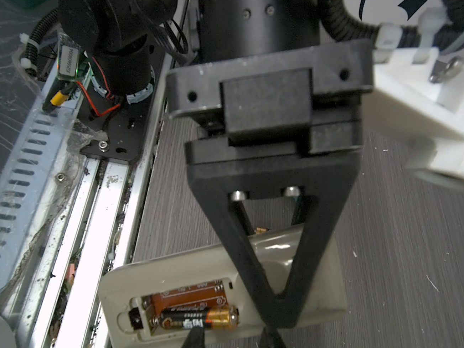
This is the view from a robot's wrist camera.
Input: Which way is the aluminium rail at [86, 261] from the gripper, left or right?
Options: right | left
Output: left
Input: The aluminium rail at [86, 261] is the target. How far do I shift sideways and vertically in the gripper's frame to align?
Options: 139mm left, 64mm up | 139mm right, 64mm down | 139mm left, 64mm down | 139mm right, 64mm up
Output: 139mm left, 64mm down
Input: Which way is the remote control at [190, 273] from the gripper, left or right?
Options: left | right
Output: left
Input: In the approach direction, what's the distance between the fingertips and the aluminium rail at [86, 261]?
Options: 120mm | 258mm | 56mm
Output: 120mm
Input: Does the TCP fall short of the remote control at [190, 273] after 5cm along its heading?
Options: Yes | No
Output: No
